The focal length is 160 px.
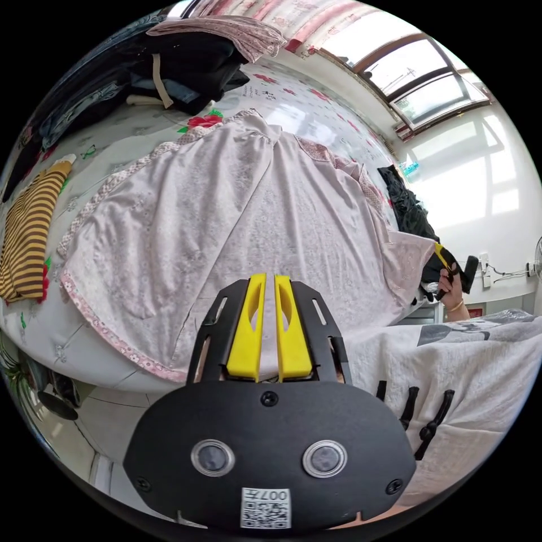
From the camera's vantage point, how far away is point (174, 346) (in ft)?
0.669

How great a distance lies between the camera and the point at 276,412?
42 mm

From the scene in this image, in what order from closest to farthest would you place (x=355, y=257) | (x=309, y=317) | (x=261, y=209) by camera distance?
1. (x=309, y=317)
2. (x=261, y=209)
3. (x=355, y=257)

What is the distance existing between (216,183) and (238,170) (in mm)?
63

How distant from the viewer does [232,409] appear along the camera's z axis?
0.138ft

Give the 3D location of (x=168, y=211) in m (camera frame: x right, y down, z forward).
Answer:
(-0.173, -0.106, 0.214)

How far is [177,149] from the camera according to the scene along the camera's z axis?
0.232 m

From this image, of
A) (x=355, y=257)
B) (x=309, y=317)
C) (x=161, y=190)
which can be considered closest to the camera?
(x=309, y=317)

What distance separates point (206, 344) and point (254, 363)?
2.6 centimetres

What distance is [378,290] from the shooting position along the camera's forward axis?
0.464 metres

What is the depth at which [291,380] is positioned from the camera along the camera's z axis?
0.061m

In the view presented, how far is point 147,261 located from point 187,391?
0.790 feet

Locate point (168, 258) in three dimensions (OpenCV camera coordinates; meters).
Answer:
(-0.162, -0.027, 0.212)

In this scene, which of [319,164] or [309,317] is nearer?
[309,317]

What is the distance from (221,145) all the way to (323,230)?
0.310m

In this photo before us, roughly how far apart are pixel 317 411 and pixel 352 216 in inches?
20.68

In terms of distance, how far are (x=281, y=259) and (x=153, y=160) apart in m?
0.348

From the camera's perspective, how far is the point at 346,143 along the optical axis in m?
0.617

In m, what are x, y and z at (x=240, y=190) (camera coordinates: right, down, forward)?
(-0.065, -0.165, 0.276)

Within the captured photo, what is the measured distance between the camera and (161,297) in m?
0.205

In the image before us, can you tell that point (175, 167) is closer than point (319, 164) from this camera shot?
Yes

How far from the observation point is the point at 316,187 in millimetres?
395

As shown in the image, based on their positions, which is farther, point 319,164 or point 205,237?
point 319,164
